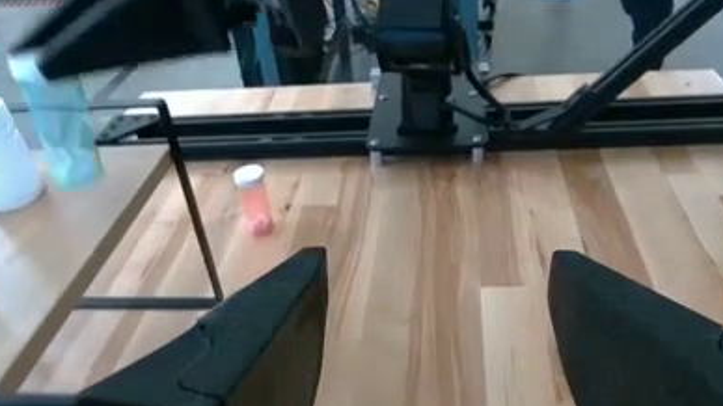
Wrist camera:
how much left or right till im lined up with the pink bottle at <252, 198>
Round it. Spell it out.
Left: fourteen centimetres.
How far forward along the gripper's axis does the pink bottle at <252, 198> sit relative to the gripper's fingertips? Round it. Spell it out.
Forty centimetres.
